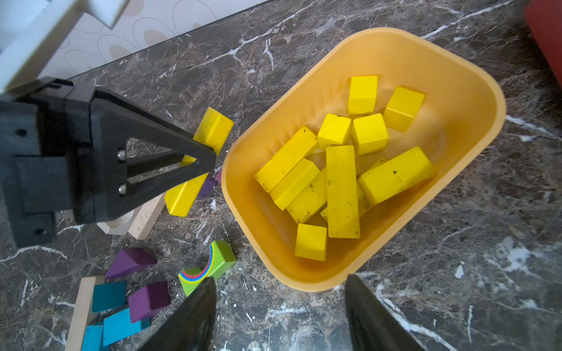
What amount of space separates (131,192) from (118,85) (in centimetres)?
45.2

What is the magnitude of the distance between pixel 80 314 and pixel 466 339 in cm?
44.6

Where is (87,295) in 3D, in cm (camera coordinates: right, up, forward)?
(-26.9, -15.8, 27.4)

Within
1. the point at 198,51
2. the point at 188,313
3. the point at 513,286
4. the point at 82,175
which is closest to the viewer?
the point at 188,313

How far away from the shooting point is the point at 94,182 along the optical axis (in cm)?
10.9

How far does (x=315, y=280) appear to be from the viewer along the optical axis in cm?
16.0

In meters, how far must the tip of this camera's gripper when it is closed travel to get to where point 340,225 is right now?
0.12

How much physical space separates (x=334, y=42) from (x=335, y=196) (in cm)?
23.8

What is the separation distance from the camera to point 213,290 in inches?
3.59

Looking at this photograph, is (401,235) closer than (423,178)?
No

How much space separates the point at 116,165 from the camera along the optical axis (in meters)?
0.11

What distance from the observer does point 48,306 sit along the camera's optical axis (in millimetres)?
305

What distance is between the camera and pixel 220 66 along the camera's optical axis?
364 millimetres

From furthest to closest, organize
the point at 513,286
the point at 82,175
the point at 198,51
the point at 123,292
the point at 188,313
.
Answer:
1. the point at 198,51
2. the point at 123,292
3. the point at 513,286
4. the point at 82,175
5. the point at 188,313

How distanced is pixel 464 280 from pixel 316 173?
0.16 meters

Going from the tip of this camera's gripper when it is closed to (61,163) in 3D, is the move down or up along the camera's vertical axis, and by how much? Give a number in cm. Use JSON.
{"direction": "up", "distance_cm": 5.5}

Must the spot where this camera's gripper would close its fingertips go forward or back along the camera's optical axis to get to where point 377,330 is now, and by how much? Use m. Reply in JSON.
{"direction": "back", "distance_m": 0.031}

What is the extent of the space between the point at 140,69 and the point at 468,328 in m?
0.64

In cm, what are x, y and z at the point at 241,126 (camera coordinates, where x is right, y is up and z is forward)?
(-5.9, 7.0, 30.8)

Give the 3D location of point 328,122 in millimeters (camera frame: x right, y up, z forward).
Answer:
(57, 56, 232)

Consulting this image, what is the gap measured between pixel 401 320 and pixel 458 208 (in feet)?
0.38

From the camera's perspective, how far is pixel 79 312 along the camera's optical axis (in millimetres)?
269

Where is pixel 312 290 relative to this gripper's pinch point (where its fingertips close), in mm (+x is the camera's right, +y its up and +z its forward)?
(25, -34, 59)

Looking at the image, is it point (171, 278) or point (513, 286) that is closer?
point (513, 286)

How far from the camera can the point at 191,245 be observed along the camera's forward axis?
0.885 feet

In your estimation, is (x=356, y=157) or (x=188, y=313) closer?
(x=188, y=313)

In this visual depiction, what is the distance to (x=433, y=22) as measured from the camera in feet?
0.88
